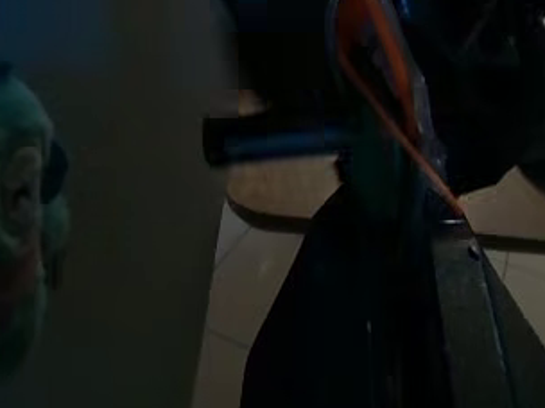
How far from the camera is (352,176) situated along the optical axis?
0.096 meters

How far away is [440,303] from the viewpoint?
3.10 inches

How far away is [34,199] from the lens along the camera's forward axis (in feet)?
0.617

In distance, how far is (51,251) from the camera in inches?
8.39

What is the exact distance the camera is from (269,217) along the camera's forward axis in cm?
48.0

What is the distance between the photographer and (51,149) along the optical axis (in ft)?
0.639

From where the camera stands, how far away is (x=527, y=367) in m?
0.073

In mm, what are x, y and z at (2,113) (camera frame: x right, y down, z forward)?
(-64, -22, 173)

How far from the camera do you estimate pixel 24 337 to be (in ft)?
0.670

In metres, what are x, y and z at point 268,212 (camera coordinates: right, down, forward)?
(-0.002, 0.005, 0.478)

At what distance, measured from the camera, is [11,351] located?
7.97 inches

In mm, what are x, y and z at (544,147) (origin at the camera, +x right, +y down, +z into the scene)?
(107, -22, 272)
